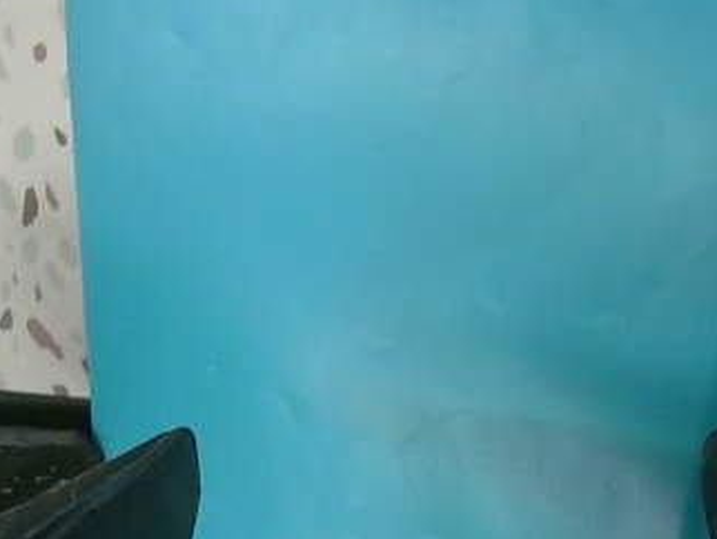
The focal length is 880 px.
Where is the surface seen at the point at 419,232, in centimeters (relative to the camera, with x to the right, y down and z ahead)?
(1.3, -0.7, 17.7)

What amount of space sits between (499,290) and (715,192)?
1.75 inches

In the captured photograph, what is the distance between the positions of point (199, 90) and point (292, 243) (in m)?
0.044

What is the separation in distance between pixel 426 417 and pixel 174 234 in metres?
0.084

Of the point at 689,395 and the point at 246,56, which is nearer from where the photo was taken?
the point at 689,395

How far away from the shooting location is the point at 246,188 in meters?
0.208

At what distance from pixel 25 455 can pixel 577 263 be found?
174 millimetres

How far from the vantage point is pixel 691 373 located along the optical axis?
0.144m

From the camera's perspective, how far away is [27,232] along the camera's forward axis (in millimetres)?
417

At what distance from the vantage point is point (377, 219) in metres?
0.184

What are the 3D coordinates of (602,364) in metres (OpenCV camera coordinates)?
(0.044, 0.017, 0.154)

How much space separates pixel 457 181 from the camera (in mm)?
170

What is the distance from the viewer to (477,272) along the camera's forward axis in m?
0.169

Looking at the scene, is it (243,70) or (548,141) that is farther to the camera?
(243,70)

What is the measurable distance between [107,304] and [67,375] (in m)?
0.180

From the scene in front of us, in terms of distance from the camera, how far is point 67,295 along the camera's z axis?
40.1cm

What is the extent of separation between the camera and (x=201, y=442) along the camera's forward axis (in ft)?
0.754

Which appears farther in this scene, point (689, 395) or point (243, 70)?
point (243, 70)

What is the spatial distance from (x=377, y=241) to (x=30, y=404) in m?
0.143

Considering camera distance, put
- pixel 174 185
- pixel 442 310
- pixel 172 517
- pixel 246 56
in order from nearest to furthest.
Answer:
pixel 172 517, pixel 442 310, pixel 246 56, pixel 174 185

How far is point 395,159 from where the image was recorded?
179 mm

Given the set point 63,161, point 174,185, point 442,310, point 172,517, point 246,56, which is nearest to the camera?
point 172,517

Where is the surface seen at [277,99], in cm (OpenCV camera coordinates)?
(-1.7, -3.7, 19.8)
